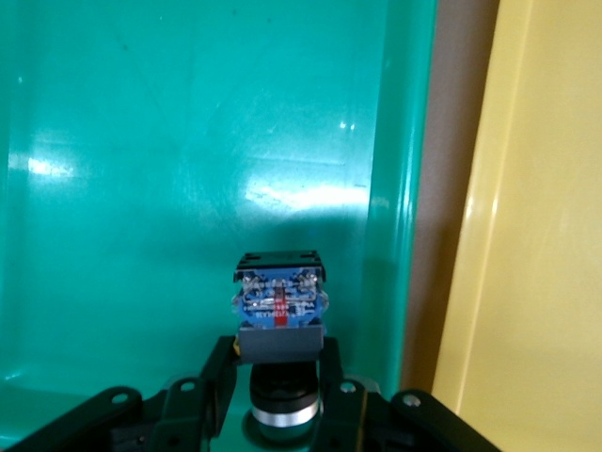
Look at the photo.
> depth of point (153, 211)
About 0.208 m.
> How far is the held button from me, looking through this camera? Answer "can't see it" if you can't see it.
About 0.142 m.
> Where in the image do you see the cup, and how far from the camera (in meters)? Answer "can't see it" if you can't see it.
can't see it
